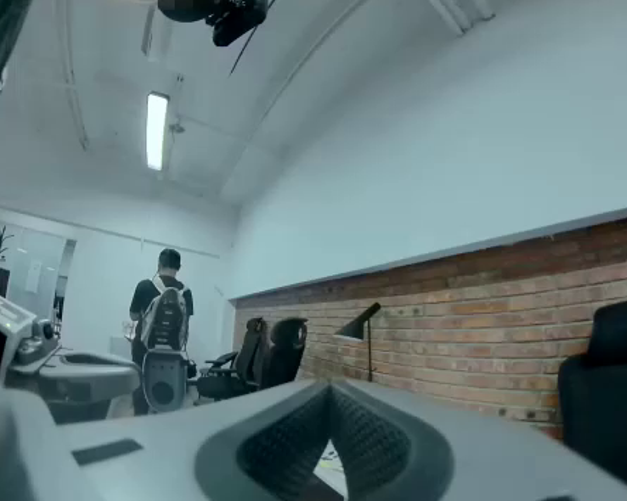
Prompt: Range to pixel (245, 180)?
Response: 3.19 m

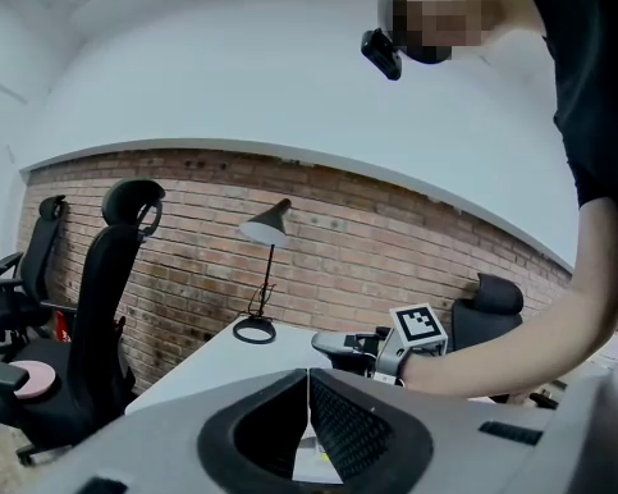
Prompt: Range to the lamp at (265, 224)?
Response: 0.50 m

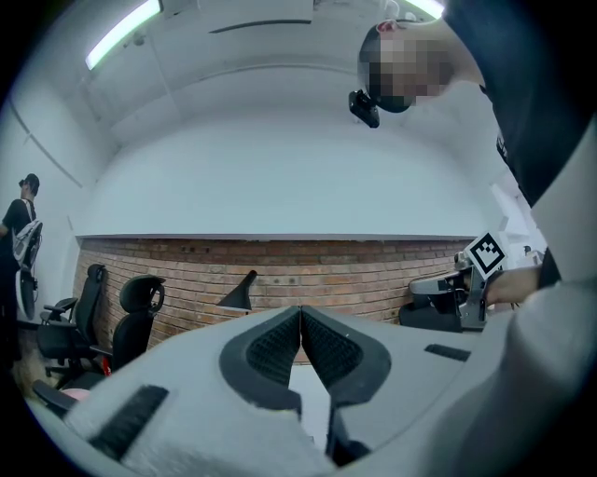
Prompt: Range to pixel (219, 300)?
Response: 0.69 m

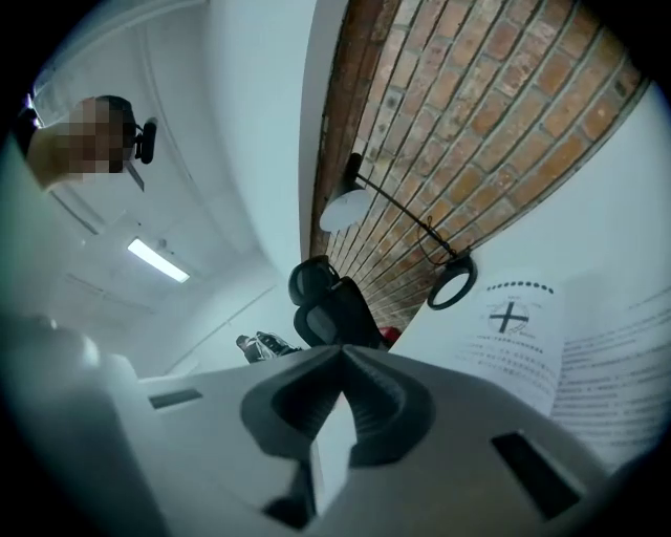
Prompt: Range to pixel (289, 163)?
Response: 0.61 m

